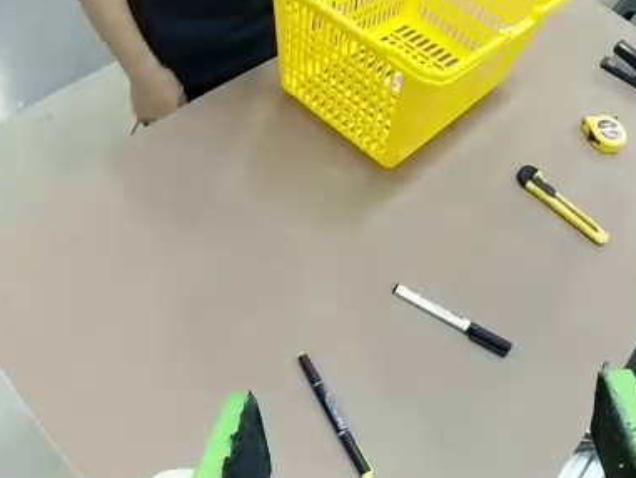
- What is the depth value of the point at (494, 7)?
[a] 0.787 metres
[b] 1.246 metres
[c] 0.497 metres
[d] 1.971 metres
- [a]
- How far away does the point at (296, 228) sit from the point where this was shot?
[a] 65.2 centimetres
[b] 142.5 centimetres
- [a]
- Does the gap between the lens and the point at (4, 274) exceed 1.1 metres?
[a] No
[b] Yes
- [a]
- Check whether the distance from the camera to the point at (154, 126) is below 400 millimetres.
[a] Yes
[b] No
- [b]
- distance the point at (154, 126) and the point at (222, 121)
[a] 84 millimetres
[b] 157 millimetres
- [a]
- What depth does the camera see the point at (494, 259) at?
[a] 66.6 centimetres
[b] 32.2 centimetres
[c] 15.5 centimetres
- [a]
